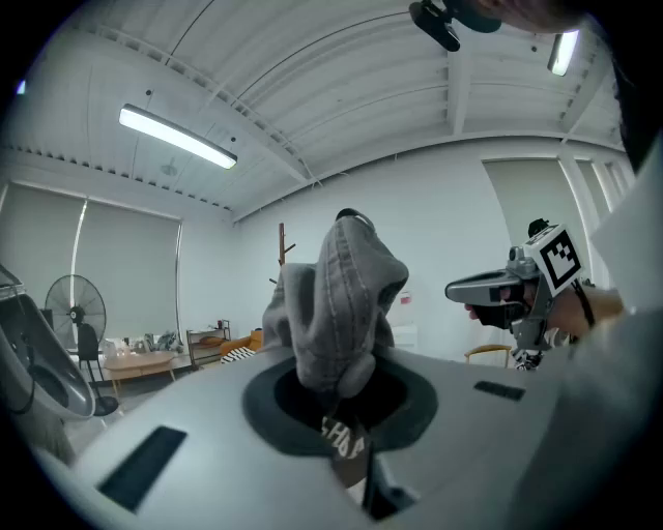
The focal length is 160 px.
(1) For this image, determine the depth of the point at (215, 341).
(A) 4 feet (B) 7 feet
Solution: (B) 7 feet
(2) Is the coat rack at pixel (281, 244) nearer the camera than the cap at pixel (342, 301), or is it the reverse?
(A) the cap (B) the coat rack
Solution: (A) the cap
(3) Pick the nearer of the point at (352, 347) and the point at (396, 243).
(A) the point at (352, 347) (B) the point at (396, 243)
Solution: (A) the point at (352, 347)
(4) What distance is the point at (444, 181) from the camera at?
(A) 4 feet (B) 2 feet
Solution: (A) 4 feet
